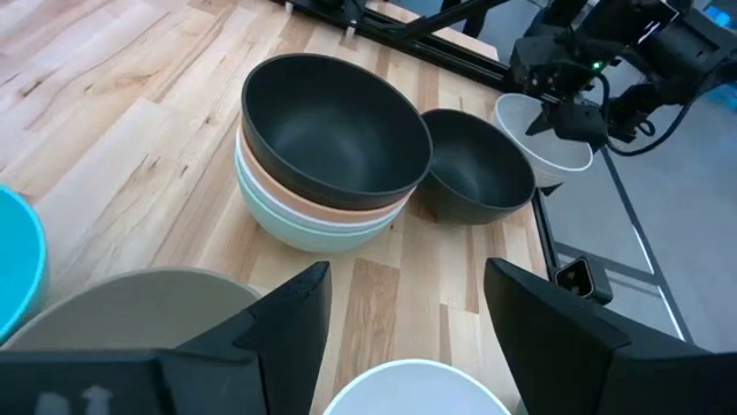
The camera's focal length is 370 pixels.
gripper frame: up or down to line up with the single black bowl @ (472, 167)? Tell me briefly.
Move down.
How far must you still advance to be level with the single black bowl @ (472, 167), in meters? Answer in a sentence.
The forward offset of the single black bowl @ (472, 167) from the gripper's fingertips along the approach axis is 0.366 meters.
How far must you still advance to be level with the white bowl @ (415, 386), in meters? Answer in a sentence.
The forward offset of the white bowl @ (415, 386) from the gripper's fingertips along the approach axis is 0.097 meters.
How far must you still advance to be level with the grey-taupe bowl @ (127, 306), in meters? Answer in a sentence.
The forward offset of the grey-taupe bowl @ (127, 306) from the gripper's fingertips along the approach axis is 0.090 meters.
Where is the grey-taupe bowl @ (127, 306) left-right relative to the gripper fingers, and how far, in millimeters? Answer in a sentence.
Compared with the fingertips, the grey-taupe bowl @ (127, 306) sits off to the side by 156 millimeters left.
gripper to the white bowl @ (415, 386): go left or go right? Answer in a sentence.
Compared with the jaws, the white bowl @ (415, 386) is off to the right.
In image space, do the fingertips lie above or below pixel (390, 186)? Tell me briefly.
In the image, the fingertips are below pixel (390, 186).
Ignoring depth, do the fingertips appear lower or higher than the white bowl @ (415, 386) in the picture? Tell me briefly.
In the picture, the fingertips appear higher than the white bowl @ (415, 386).
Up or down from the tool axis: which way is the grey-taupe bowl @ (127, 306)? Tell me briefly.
Shift down.
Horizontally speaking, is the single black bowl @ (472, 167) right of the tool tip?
yes
